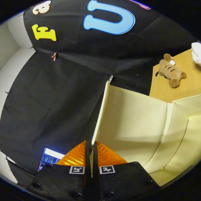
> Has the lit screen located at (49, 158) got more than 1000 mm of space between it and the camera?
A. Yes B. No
B
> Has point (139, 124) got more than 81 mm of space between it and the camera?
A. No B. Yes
B
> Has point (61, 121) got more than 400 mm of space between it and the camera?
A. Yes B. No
A
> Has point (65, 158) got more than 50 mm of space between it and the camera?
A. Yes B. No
A
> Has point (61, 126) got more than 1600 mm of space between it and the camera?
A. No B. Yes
A
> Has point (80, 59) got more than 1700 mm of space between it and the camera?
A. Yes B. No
B
